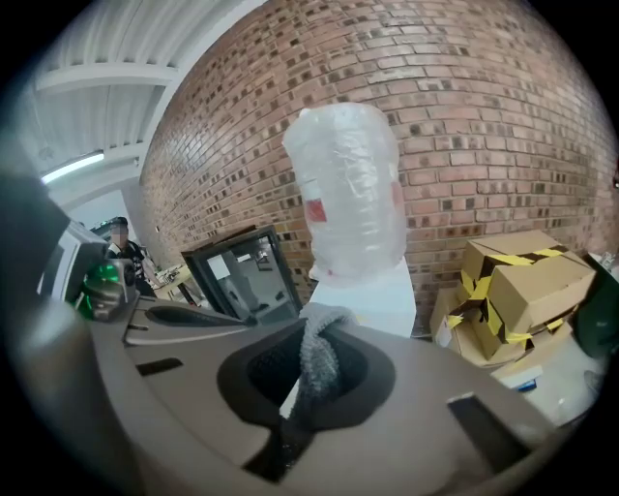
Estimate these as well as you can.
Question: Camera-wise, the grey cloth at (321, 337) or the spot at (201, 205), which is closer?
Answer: the grey cloth at (321, 337)

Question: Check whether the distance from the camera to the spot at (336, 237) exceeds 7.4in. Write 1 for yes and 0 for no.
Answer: 1

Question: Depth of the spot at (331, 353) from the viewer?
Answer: ~81mm

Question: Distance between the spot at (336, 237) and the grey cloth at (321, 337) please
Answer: ~258mm

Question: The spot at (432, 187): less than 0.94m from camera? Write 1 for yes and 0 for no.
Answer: 1

